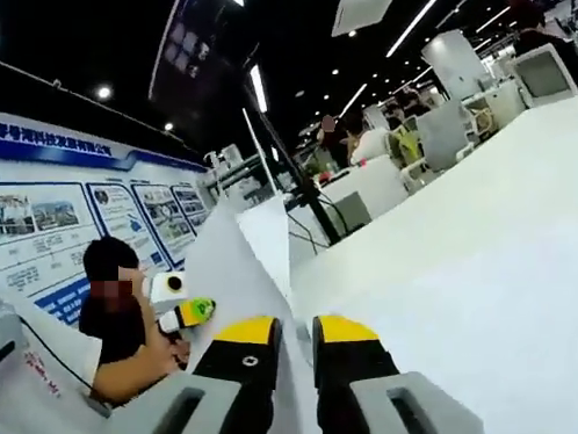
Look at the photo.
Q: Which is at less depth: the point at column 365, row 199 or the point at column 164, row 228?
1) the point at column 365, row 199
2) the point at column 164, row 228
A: 1) the point at column 365, row 199
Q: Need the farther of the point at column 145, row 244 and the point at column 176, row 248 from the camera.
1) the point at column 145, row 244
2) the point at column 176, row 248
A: 2) the point at column 176, row 248
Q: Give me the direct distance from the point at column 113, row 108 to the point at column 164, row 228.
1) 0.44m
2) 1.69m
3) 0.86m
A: 2) 1.69m
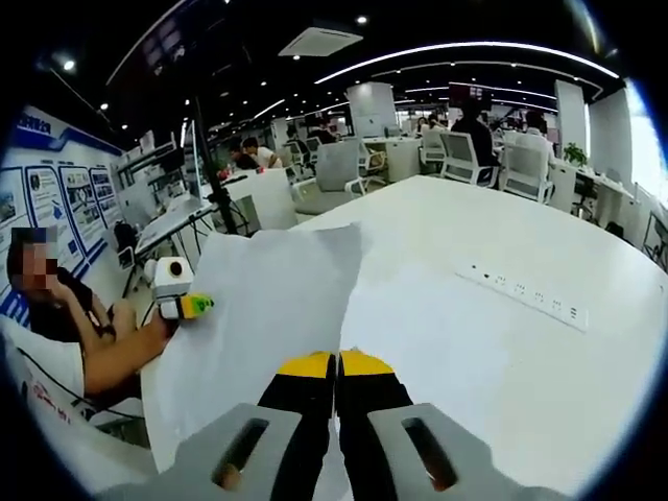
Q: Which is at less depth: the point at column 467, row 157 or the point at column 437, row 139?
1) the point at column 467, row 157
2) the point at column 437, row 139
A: 1) the point at column 467, row 157
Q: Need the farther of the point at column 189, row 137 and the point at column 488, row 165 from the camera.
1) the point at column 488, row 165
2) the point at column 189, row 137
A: 1) the point at column 488, row 165
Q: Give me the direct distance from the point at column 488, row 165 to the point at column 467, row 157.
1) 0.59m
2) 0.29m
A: 2) 0.29m
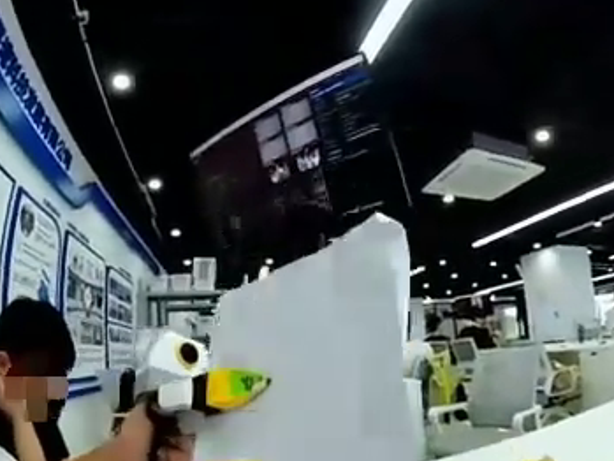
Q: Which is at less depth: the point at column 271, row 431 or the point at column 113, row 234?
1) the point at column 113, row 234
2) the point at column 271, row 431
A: 2) the point at column 271, row 431
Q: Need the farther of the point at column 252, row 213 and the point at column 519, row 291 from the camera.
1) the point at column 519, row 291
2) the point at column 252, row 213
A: 1) the point at column 519, row 291
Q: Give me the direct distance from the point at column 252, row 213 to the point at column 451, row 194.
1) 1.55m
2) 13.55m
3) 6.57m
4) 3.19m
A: 4) 3.19m
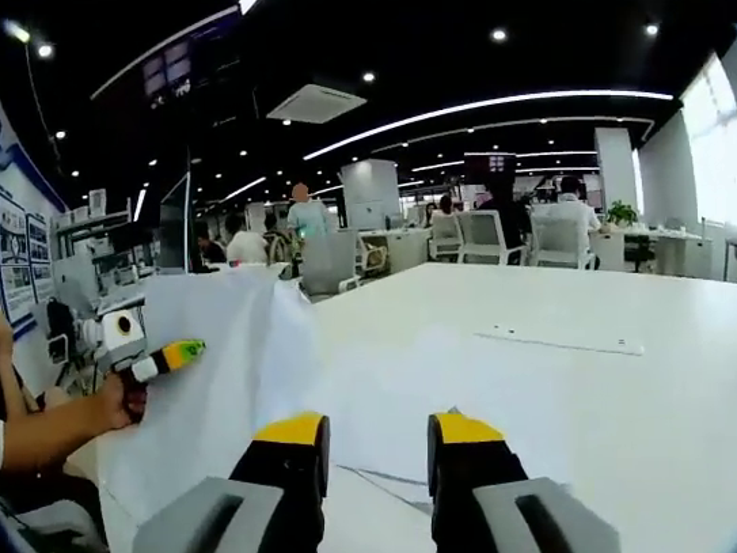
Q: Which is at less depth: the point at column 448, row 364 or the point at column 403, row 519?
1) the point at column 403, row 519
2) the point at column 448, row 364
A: 1) the point at column 403, row 519
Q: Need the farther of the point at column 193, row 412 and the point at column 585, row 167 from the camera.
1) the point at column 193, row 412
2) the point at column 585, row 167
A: 2) the point at column 585, row 167
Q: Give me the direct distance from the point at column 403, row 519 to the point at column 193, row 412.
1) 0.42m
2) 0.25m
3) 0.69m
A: 2) 0.25m
